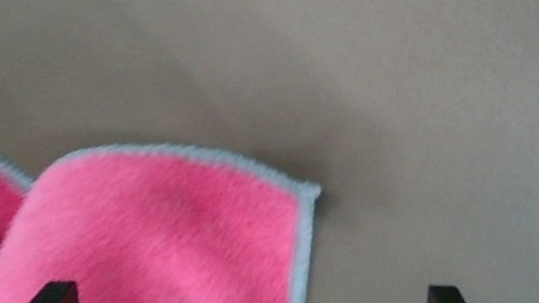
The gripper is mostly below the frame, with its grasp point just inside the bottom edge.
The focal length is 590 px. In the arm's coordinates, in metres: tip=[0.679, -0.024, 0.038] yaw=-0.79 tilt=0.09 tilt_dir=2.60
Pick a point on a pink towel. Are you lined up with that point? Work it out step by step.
Pink towel: pixel (182, 242)
Spot straight below the gripper: (273, 246)
Gap right in the image ≈ -0.028 m
Gap up in the image ≈ 0.004 m
Image right, in the arm's axes = (cos(yaw), sin(yaw)) = (cos(-0.79), sin(-0.79)) = (0.704, -0.710)
Image up, in the arm's axes = (-sin(yaw), cos(yaw)) = (0.710, 0.704)
Move = gap right · image right + gap up · image up = -0.028 · (0.704, -0.710) + 0.004 · (0.710, 0.704) = (-0.017, 0.023) m
New position = tip + move = (0.679, -0.024) + (-0.017, 0.023) = (0.662, -0.001) m
Length of the move = √((-0.017)² + 0.023²) = 0.029 m
Lined up (within 0.02 m)? 0.029 ≥ 0.02, so no
